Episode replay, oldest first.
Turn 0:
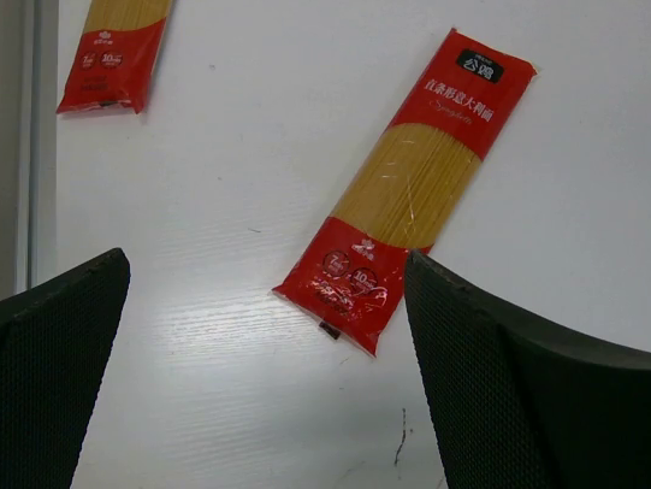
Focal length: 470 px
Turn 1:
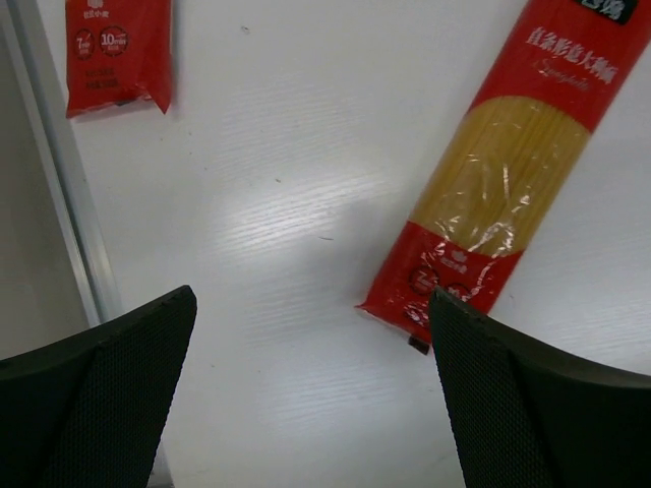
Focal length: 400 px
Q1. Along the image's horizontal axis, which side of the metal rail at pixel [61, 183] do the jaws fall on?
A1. right

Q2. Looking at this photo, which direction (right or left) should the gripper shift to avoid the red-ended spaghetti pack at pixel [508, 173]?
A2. left

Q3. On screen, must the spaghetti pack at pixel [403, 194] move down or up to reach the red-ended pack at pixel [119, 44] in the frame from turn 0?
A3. up

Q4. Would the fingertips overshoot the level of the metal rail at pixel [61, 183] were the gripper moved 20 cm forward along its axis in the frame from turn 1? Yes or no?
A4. yes

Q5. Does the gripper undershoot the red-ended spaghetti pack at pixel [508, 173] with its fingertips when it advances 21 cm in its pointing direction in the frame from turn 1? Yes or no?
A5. no

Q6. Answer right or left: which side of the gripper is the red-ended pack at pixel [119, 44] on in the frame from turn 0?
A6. left

